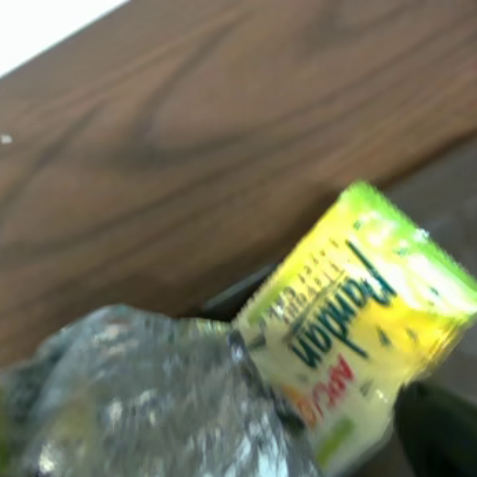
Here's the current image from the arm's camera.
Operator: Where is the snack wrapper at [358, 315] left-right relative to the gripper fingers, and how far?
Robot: Right 0.055 m.
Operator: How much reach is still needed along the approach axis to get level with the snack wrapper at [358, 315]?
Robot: ~0.047 m.
